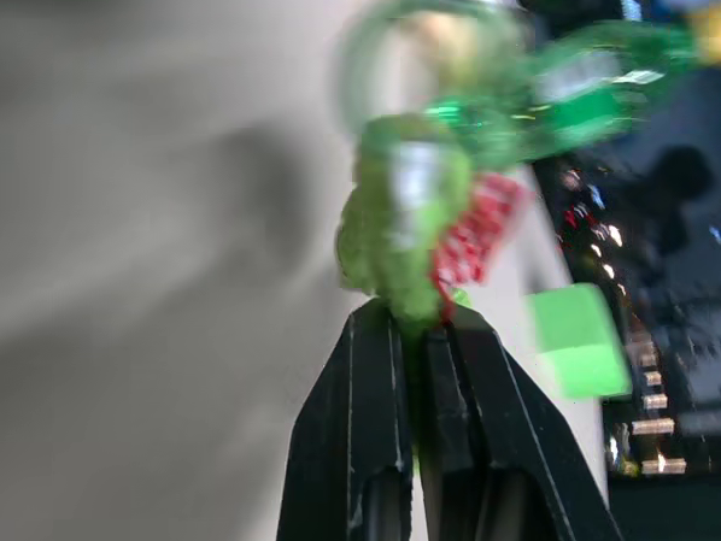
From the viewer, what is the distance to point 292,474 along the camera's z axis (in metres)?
0.062

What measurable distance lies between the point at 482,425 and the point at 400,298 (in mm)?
24

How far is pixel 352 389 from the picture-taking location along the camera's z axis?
0.066m

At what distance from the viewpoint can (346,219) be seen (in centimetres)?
8.4

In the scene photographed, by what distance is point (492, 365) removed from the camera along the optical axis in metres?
0.068

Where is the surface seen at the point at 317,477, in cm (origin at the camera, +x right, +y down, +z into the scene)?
(-0.5, 2.6, 6.0)

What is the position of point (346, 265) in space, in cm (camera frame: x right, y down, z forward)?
(-0.2, -0.1, 8.5)

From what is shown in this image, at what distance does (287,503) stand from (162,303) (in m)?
0.059

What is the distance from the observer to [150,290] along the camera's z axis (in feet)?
0.331

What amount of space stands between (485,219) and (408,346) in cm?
3.3

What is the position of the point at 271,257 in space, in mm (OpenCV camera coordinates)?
(-25, -4, 134)

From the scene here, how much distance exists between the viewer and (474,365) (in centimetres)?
6.8

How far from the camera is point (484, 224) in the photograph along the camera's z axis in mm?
95

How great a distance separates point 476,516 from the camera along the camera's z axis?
0.208 feet

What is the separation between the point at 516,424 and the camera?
6.2 cm

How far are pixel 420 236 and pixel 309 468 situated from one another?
3.7cm
